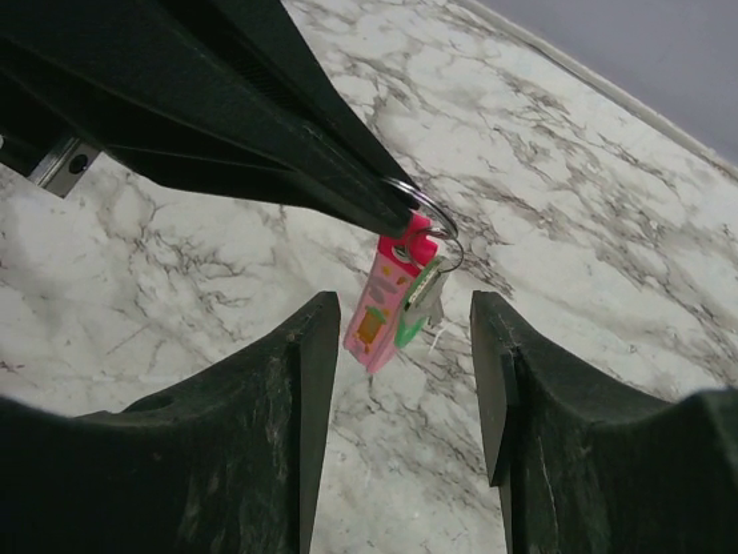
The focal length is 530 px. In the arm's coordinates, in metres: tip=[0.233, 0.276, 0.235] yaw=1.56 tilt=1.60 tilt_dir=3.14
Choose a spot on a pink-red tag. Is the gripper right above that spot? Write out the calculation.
Pink-red tag: at (370, 330)
Going straight down, the gripper lands at: (353, 506)
Offset right in the picture ~ -0.007 m, ignoring height (the point only appears right of the landing spot because of the viewpoint)
Offset up in the picture ~ 0.016 m
Picture right, in the arm's axes = (cos(yaw), sin(yaw)) = (cos(1.56), sin(1.56)) = (0.011, 1.000)
Picture up, in the arm's axes = (-sin(yaw), cos(yaw)) = (-1.000, 0.011)
Move = offset right * picture right + offset up * picture up = -0.007 * (0.011, 1.000) + 0.016 * (-1.000, 0.011) = (-0.016, -0.007) m
Goal = tip + move = (0.233, 0.276) + (-0.016, -0.007) = (0.217, 0.269) m
Length of the move = sqrt((-0.016)**2 + (-0.007)**2) = 0.017 m
Lined up (within 0.02 m)? 0.017 < 0.02, so yes
